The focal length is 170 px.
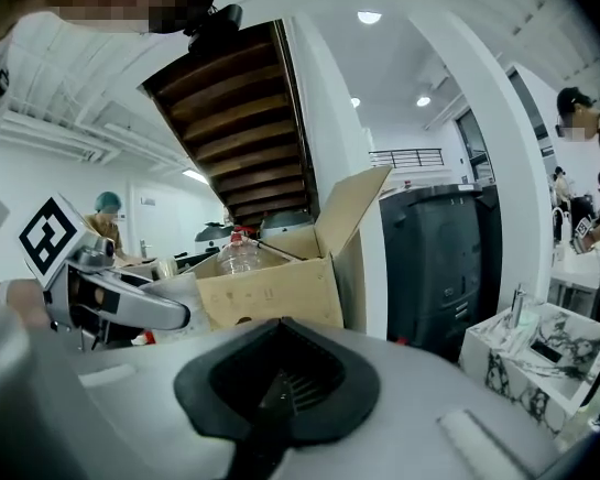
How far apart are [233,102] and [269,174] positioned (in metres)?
0.931

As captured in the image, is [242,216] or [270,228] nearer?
[270,228]

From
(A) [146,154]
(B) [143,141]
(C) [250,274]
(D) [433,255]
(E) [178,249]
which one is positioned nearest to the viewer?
(C) [250,274]

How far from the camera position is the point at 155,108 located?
1.001 m

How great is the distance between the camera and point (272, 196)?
2299 mm

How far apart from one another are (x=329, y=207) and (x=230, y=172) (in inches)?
66.05

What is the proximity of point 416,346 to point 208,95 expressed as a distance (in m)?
2.374

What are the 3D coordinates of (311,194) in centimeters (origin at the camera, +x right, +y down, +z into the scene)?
(16.9, -67.2, 240.4)

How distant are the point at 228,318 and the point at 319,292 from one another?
298mm

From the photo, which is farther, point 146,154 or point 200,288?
point 146,154

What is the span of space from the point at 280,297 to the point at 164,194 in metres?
3.304

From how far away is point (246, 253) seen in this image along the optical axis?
0.796m

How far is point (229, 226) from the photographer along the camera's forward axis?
63.23 inches

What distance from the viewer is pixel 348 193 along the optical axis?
53.3 cm

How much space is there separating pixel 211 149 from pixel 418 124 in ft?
23.856

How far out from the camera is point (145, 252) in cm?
197.4

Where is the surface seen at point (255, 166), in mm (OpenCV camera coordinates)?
(-529, -904, 1888)

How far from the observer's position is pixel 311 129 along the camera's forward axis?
1.656 meters

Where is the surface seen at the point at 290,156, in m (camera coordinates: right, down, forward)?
(-0.099, -0.954, 1.782)

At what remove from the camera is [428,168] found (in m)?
5.383

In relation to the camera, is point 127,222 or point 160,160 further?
point 160,160

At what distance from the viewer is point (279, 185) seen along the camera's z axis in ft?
7.312

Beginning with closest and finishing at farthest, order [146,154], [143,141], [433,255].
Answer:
1. [433,255]
2. [143,141]
3. [146,154]
